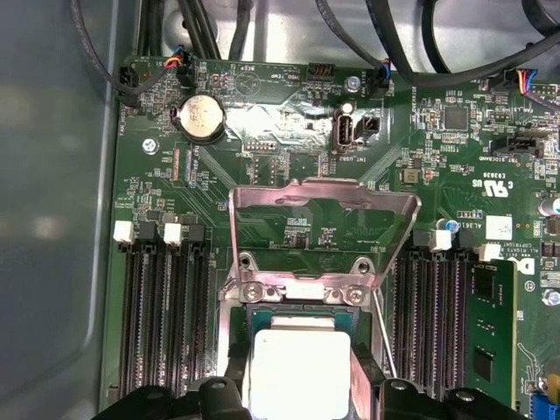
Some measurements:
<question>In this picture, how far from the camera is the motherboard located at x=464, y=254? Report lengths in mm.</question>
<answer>about 151 millimetres</answer>
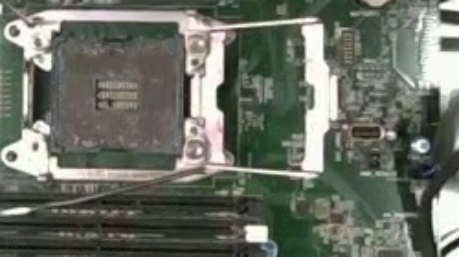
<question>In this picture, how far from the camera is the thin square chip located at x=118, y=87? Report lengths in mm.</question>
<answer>about 324 millimetres</answer>
